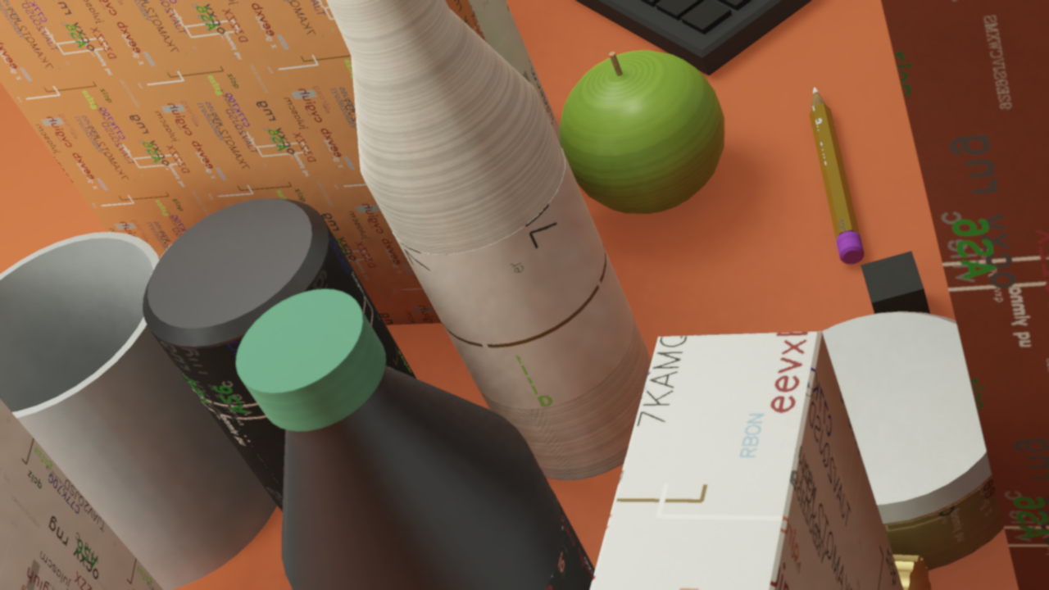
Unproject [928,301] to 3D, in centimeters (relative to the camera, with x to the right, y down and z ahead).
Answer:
(14.3, 0.2, 57.2)

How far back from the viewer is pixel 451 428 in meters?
0.37

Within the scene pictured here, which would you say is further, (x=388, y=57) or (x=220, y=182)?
(x=220, y=182)

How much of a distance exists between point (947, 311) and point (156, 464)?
281 millimetres

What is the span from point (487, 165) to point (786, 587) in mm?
205

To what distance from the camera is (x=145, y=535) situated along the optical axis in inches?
22.75

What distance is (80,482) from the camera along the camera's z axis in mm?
556

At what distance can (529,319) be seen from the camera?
514mm

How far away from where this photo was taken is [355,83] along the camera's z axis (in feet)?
1.57

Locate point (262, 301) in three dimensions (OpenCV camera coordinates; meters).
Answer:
(-0.081, 0.002, 0.499)

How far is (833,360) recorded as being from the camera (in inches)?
20.50

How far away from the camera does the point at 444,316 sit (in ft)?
1.73

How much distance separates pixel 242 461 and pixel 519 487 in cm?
23.8

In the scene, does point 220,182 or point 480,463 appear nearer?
point 480,463

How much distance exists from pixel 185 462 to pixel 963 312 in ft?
1.12

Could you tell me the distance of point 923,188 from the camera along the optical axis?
0.61 meters

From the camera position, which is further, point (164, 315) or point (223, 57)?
point (223, 57)
